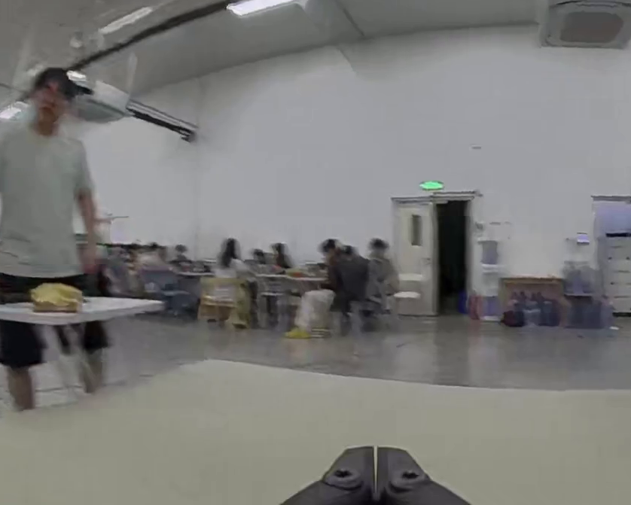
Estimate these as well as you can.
> Depth to point (x=160, y=450), please. I need it in m.
0.83 metres.
> What's the camera depth reading for point (x=434, y=199)? I need it in m.
7.12 metres.
> the depth at point (x=140, y=260)? I need it in m.
6.76 metres.
> Could you check which is nearer to the camera, point (x=538, y=214) or point (x=282, y=363)?
Point (x=282, y=363).
> If I'm looking through this camera, how far away is point (x=584, y=7)? I need it in m.
3.01 metres.
> Please report the distance between the lens and point (x=135, y=156). I need it in m.
10.17 metres.
> Please estimate how far point (x=135, y=156) lies from point (x=434, y=199). I need it in m.
7.45 metres.
